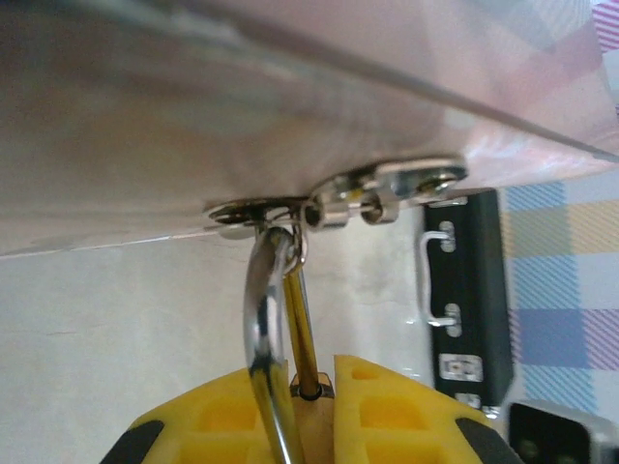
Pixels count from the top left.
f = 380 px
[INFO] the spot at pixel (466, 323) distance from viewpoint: 0.415 metres
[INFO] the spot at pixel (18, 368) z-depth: 0.103 metres
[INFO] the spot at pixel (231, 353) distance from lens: 0.172 metres
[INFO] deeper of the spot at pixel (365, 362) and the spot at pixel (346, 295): the spot at pixel (346, 295)
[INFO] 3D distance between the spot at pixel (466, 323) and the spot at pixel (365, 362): 0.376 metres
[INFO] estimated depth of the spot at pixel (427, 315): 0.422 metres
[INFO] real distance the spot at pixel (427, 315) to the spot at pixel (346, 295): 0.188 metres
